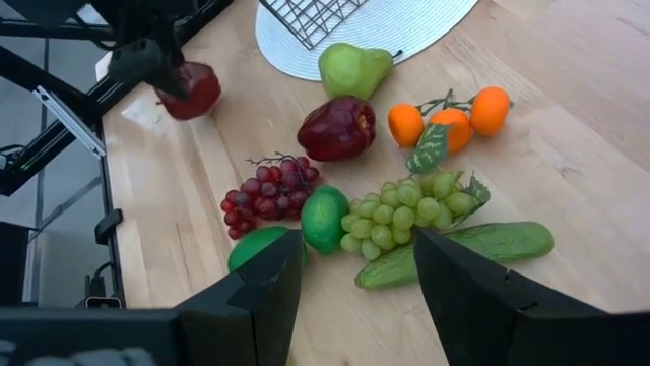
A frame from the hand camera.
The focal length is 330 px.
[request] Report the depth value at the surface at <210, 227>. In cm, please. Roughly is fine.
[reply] 43 cm
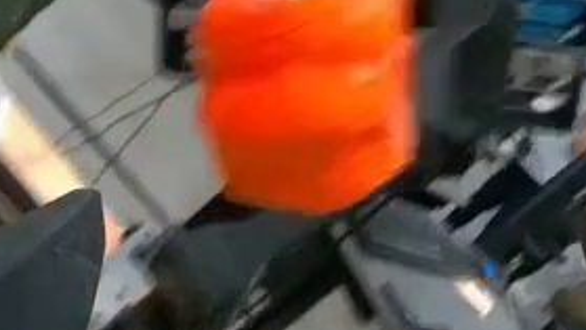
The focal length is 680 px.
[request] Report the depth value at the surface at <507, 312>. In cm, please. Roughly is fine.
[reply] 151 cm
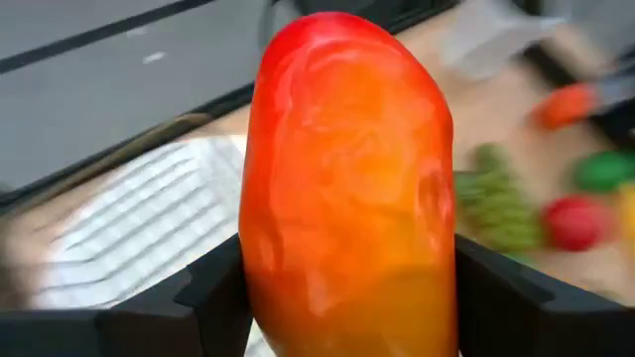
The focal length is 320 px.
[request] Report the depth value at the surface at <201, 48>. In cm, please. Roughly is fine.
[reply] 149 cm
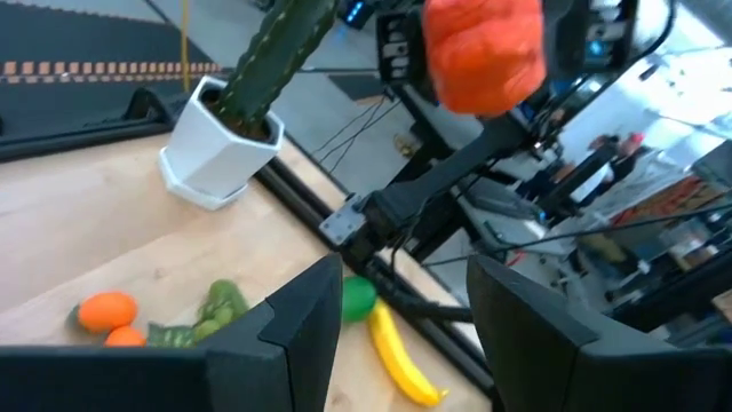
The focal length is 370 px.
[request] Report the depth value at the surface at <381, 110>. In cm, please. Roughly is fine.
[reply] 421 cm
